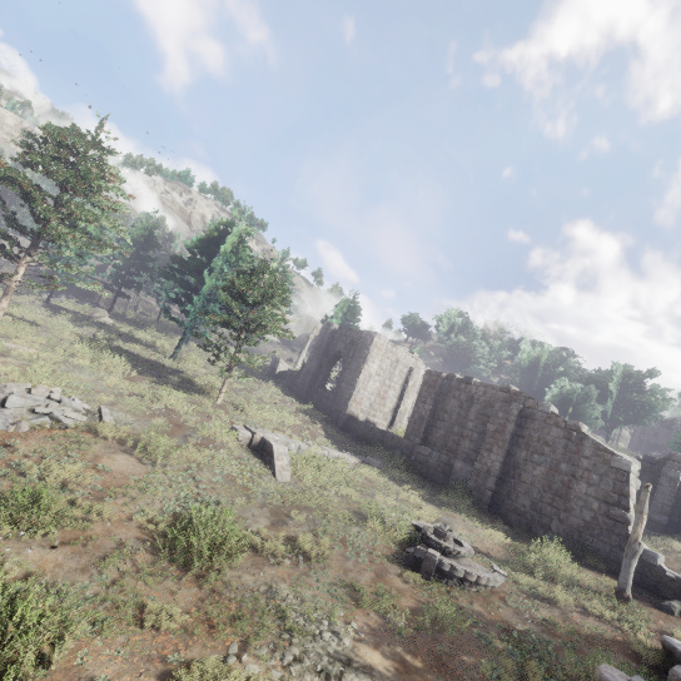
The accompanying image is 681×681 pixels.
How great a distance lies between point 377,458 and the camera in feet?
69.6

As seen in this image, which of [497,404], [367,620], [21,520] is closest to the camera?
[21,520]

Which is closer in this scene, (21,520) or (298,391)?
(21,520)

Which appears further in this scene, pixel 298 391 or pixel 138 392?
pixel 298 391

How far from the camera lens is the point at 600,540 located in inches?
572

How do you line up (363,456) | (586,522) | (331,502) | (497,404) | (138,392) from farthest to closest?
(363,456) > (497,404) > (138,392) > (586,522) > (331,502)

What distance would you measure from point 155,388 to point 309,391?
12893 millimetres

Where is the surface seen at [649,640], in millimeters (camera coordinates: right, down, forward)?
(7675, 7481, 9255)

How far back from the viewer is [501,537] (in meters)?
15.1

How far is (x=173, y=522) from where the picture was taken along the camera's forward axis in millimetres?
9749

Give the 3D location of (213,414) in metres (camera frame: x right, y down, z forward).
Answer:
(-5.63, 3.42, 18.10)

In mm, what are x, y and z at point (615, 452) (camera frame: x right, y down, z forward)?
(10987, 4530, 15251)

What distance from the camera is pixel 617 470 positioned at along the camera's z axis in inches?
589

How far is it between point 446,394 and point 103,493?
17.2m

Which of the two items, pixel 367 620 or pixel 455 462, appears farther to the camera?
pixel 455 462

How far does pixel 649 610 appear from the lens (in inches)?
444

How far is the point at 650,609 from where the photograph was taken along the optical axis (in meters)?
11.4

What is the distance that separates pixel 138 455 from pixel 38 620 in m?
6.30

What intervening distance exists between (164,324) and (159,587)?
4231cm

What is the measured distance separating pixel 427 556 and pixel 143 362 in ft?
62.8

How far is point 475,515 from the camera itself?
16.8m

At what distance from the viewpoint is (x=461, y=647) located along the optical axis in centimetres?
819

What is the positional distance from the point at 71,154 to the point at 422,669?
2391cm
